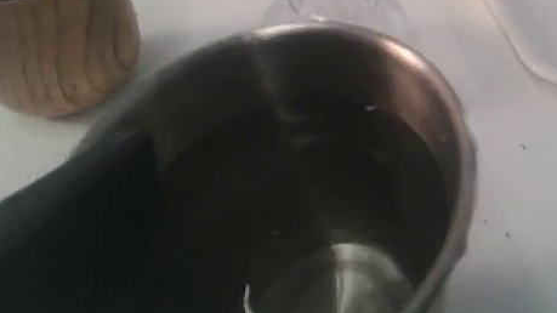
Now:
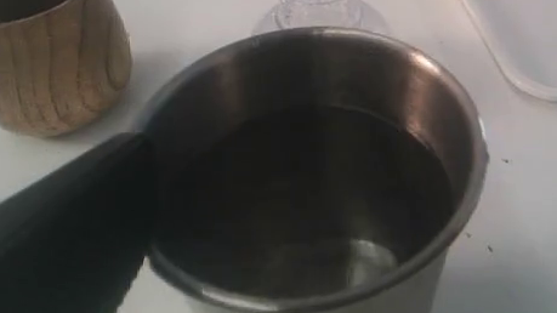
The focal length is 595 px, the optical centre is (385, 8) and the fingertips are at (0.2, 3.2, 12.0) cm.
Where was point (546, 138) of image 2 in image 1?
out of view
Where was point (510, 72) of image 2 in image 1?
[526, 56]
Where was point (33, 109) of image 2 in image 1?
[39, 90]
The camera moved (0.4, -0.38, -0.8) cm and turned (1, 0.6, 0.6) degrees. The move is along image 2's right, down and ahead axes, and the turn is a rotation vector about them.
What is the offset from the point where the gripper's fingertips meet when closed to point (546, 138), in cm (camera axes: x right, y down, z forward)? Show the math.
Match in image 1: out of view, so can't triangulate
Estimated depth: about 31.0 cm
Right of the camera = (x - centre x) * depth / focal length = (546 - 385) * 31.0 / 595 = 8.4 cm
Down from the camera = (y - centre y) * depth / focal length = (138 - 8) * 31.0 / 595 = 6.8 cm
From the fingertips = (right, down, depth) - fingertips = (8.4, 6.8, 31.0) - (0.2, 3.2, 12.0) = (8.2, 3.6, 19.0) cm
Is that point where the fingertips would close? no
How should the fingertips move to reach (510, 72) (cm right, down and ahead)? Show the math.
Match in image 1: (526, 56)
Lens distortion: small
With the camera's turn undone = (526, 56) rotated by (-1, -0.6, -0.6) degrees = (520, 65)
Disparity in x = 520 - 510 = 10 px
Pixels from centre = 520 - 385 = 135 px
Depth = (focal length * move right - pixels from centre * move ahead) / disparity = (595 * 0.4 - 135 * (-0.8)) / 10 = (238 - (-108)) / 10 = 346 / 10 = 34.6 cm
Right of the camera = (x - centre x) * depth / focal length = (510 - 385) * 34.6 / 595 = 7.3 cm
Down from the camera = (y - centre y) * depth / focal length = (72 - 8) * 34.6 / 595 = 3.7 cm
From the fingertips = (right, down, depth) - fingertips = (7.3, 3.7, 34.6) - (0.2, 3.2, 12.0) = (7.1, 0.5, 22.6) cm
Is that point where the fingertips would close? no
